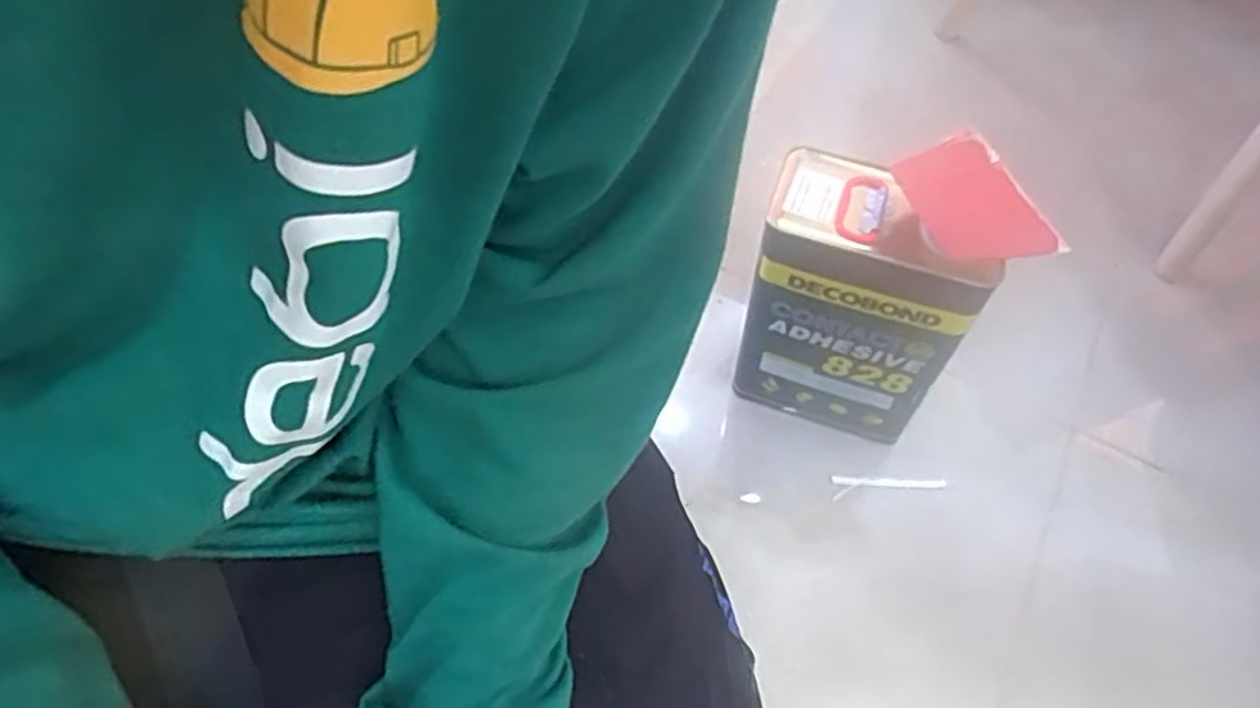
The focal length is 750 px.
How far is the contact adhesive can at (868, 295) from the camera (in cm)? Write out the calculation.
Opposite edges: (887, 169), (803, 418)
Physical span ≈ 22.2 cm
Span in the image = sqrt((887 - 803)^2 + (418 - 169)^2) = 263 px
Depth = focal length * physical span / span in the image = 750 * 22.2 / 263 = 63.3 cm
